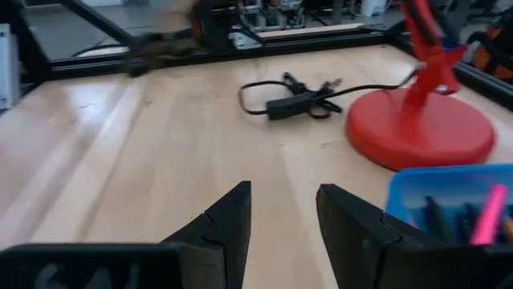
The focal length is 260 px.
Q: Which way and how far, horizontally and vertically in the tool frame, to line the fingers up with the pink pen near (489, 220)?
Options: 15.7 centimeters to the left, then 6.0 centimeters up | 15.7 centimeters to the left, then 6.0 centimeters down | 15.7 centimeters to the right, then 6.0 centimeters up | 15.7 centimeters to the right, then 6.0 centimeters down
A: 15.7 centimeters to the right, then 6.0 centimeters down
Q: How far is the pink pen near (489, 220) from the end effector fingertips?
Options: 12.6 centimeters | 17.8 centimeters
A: 17.8 centimeters
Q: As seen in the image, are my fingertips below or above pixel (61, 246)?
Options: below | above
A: above
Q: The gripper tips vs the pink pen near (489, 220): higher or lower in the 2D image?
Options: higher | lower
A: higher
